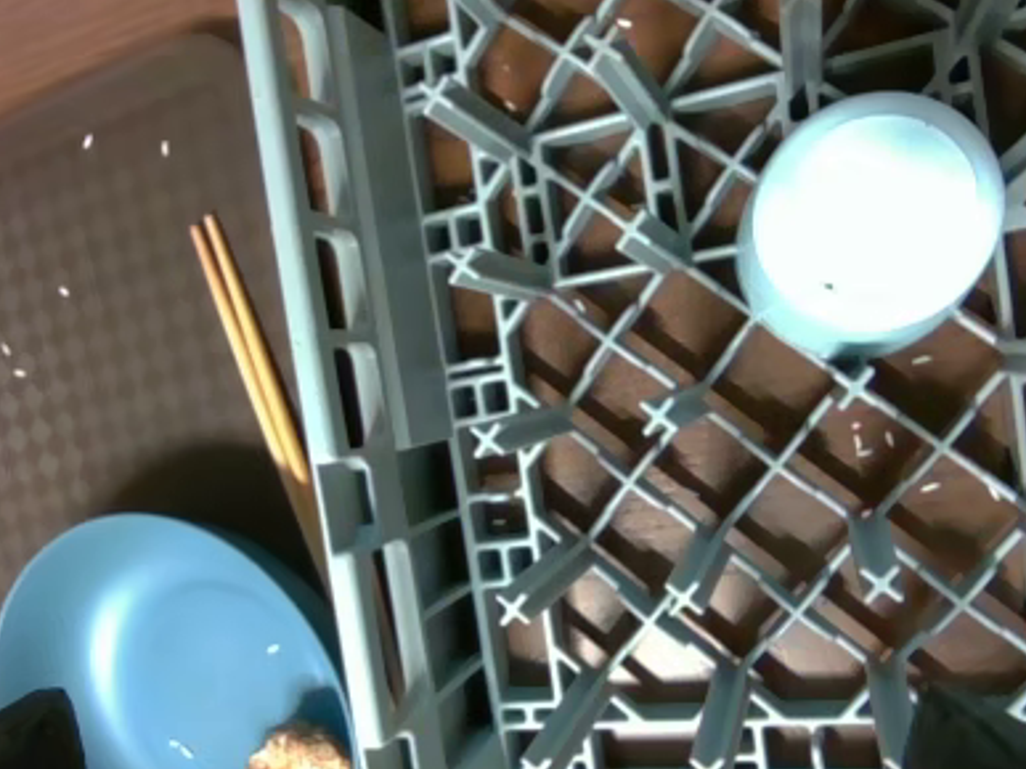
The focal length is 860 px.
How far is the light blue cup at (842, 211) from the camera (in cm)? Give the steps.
Physical size ≈ 5.6 cm
Edge pixels: (765, 173), (976, 278)
Size in the image = √((976 − 765)² + (278 − 173)²) = 236 px
Depth = focal length × physical size / size in the image = 860 × 5.6 / 236 = 20.4 cm
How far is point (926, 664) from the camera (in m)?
0.31
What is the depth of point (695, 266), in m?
0.31
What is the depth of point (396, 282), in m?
0.33
